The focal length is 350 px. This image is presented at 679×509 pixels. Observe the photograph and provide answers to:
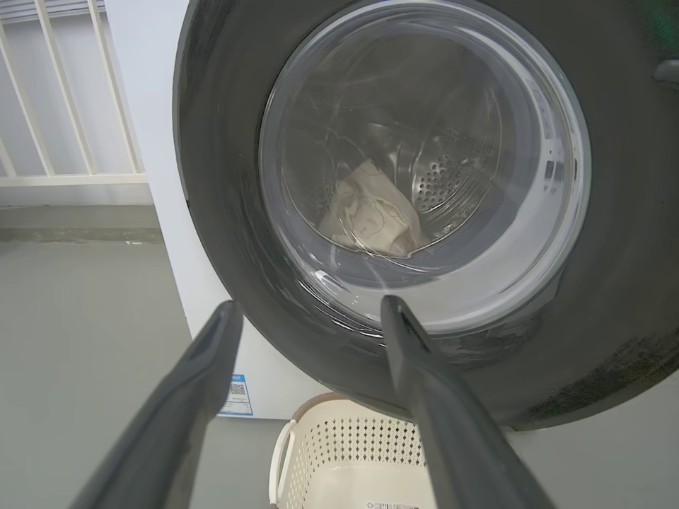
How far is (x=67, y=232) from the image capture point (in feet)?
3.852

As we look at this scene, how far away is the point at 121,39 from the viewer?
0.308m

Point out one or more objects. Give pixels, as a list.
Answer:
- drum [449, 175]

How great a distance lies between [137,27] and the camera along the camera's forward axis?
304mm

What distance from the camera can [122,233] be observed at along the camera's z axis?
1.165 m

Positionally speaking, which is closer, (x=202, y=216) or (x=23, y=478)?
(x=202, y=216)

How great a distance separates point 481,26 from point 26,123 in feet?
4.846

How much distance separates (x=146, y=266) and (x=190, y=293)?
73.5 centimetres

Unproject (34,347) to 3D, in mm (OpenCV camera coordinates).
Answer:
(-716, 220, 749)

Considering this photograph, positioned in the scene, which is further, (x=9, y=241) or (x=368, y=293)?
(x=9, y=241)

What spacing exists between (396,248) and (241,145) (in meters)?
0.249

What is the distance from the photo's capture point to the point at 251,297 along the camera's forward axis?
41.5cm

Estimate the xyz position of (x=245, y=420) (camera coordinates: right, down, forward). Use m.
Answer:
(-0.168, 0.296, 0.604)

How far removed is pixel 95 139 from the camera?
3.696 feet

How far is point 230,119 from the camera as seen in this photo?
13.21 inches

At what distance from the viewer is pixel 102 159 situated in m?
1.162

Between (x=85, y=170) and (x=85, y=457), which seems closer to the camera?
(x=85, y=457)

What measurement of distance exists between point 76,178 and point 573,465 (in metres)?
1.595
